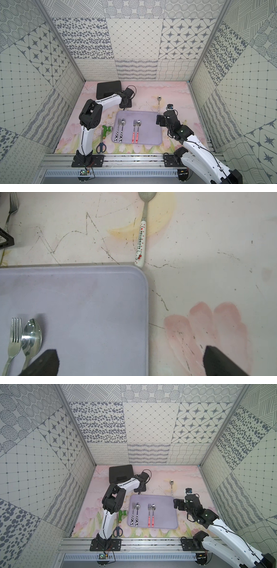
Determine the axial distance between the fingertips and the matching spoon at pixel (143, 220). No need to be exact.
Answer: 22 centimeters or so.
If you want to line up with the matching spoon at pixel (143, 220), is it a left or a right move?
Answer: That's right.
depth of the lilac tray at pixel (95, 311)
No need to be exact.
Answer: 25 centimeters.
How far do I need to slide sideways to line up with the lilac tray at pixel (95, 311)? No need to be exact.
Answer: It's 5 centimeters left.
